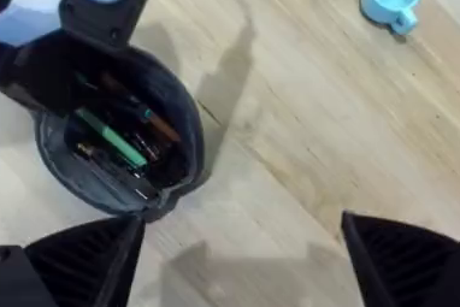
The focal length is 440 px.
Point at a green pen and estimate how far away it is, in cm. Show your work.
Position in the image: (129, 152)
Edges: (80, 108), (143, 165)
Apparent size = √((143 - 80)² + (165 - 108)²) = 85 px
Actual size ≈ 8.0 cm
Depth = focal length · actual size / apparent size = 440 · 8.0 / 85 = 41.4 cm
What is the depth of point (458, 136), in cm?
47.5
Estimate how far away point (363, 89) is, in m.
0.47
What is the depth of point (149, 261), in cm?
43.2
